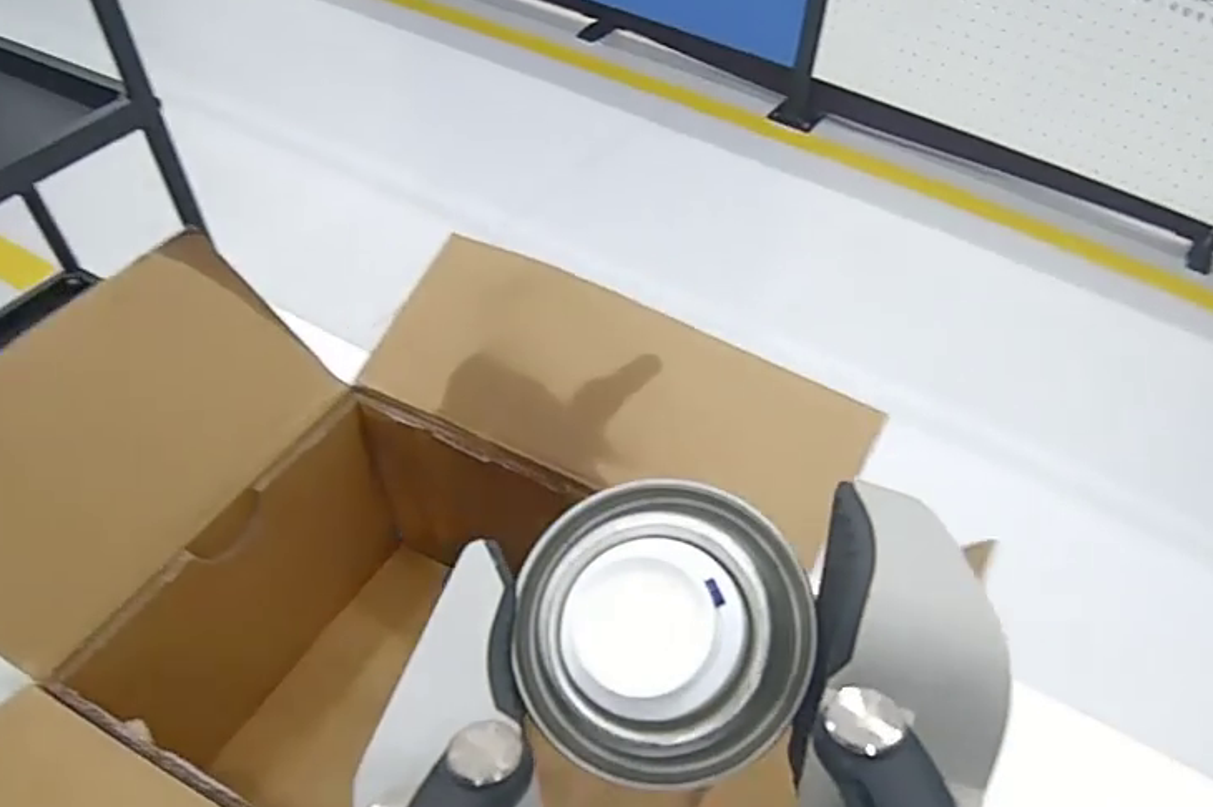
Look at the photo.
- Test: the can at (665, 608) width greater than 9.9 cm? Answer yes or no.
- No
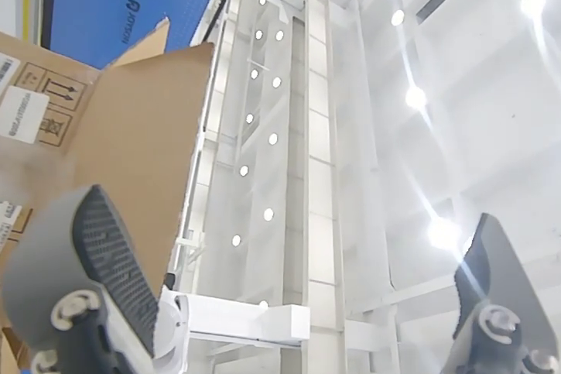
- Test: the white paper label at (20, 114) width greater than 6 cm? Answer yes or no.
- No
